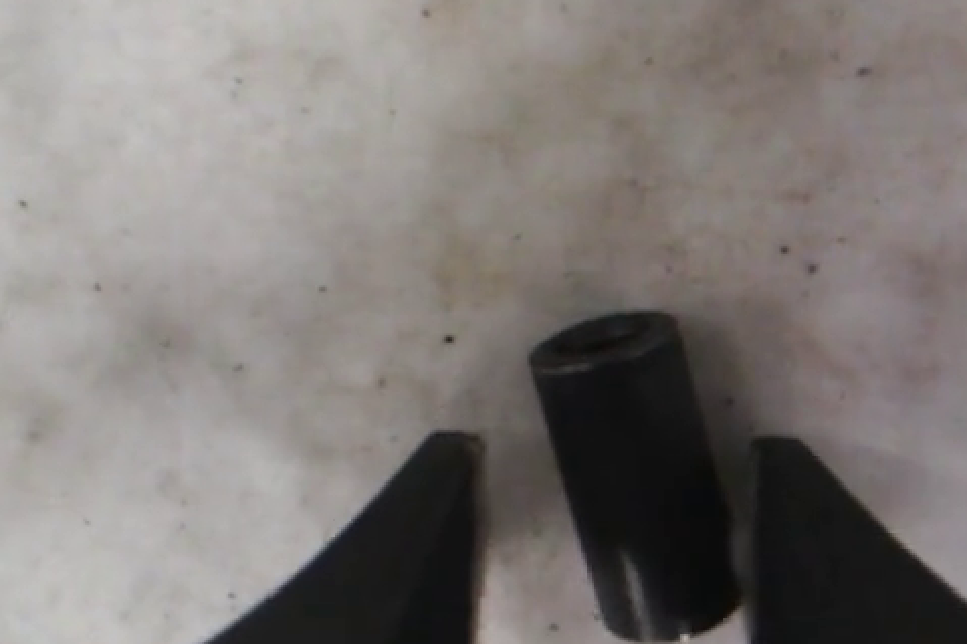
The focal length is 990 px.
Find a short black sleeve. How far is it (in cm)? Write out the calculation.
Position in the image: (630, 495)
Edge pixels: (597, 320), (681, 632)
Apparent size = sqrt((681 - 597)^2 + (632 - 320)^2) = 323 px
Physical size: about 3.6 cm
Distance = focal length * physical size / apparent size = 990 * 3.6 / 323 = 11.0 cm
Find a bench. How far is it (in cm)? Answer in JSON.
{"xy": [251, 81], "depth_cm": 11.8}
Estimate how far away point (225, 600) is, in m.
0.131
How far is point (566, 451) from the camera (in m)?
0.114
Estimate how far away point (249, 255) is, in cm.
12.2
